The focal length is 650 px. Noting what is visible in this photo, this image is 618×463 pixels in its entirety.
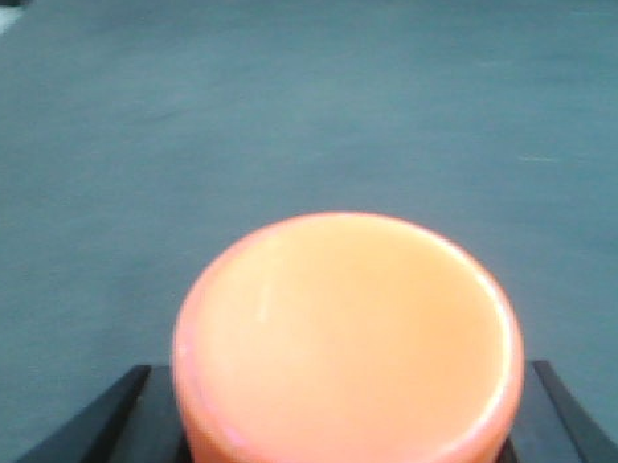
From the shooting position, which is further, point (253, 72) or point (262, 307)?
point (253, 72)

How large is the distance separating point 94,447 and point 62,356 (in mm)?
250

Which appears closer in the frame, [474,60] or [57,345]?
[57,345]

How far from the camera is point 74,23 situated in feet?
1.856

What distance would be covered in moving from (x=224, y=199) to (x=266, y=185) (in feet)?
0.091

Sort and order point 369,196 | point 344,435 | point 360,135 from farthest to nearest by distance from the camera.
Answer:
point 360,135 > point 369,196 > point 344,435

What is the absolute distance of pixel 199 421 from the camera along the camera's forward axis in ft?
0.265

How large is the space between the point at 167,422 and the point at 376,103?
0.398 metres

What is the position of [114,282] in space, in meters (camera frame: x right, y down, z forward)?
(-0.102, 0.027, 0.351)

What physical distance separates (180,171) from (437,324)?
13.60 inches

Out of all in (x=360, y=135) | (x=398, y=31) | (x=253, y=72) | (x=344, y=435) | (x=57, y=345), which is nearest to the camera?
(x=344, y=435)

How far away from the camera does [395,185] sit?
15.92 inches

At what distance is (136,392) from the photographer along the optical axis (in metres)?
0.103

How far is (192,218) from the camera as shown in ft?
1.260

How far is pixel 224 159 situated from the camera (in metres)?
0.425

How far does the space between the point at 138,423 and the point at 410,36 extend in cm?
49.8

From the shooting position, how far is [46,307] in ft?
1.116

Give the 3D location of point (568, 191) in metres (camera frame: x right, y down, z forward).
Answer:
(0.159, -0.025, 0.399)

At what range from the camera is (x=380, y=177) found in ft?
1.346

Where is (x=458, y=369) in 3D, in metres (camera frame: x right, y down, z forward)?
(0.019, 0.018, 0.084)

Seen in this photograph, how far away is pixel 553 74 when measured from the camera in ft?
1.636

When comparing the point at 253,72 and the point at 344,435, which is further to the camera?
the point at 253,72

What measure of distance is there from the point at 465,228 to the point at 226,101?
7.92 inches
